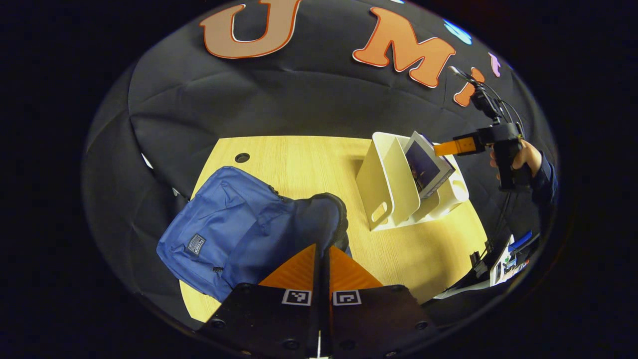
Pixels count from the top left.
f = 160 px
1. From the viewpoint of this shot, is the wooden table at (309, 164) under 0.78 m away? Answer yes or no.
yes
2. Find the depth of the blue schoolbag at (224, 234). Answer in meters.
0.275
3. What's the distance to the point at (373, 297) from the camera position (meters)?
0.059
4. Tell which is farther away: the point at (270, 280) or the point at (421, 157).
point at (421, 157)
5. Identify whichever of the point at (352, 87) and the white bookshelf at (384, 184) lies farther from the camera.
point at (352, 87)
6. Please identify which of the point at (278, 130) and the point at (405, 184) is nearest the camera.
point at (405, 184)
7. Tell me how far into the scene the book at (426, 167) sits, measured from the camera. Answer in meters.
0.361
